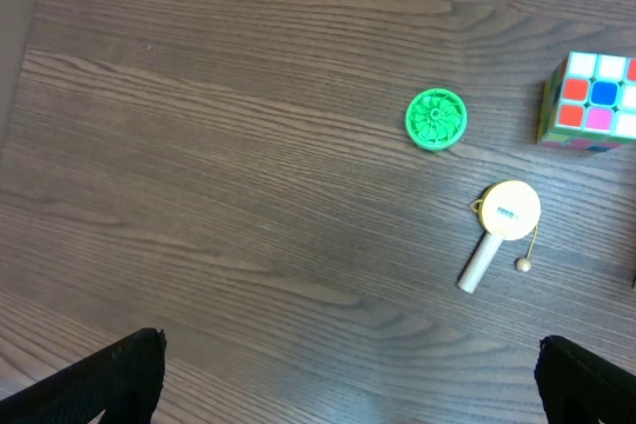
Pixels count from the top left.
Question: If a loop walks image rows from top to bottom, which of the cream paddle toy seen at column 508, row 207 or the round green toy seen at column 437, row 111 does it hit last?
Answer: the cream paddle toy

Question: Is the strip of image to the left of the round green toy seen at column 437, row 111 wider than the strip to its right?
Answer: yes

Question: Suppose the colour cube seen at column 596, row 88 is moved to where the round green toy seen at column 437, row 111 now sits. Which way does it go in the image, right or left?
Answer: left

Question: If the camera image were flipped horizontally, on which side of the colour cube seen at column 596, row 88 would the handle appear, right or left?
Answer: right

Question: If this photo were printed on thin paper, held up to a light and viewed from the back, on which side would the cream paddle toy seen at column 508, row 207 be: right or left?
Answer: left

Question: Swiping the cream paddle toy seen at column 508, row 207 away from the gripper: right or left, from the camera's view?
Answer: right

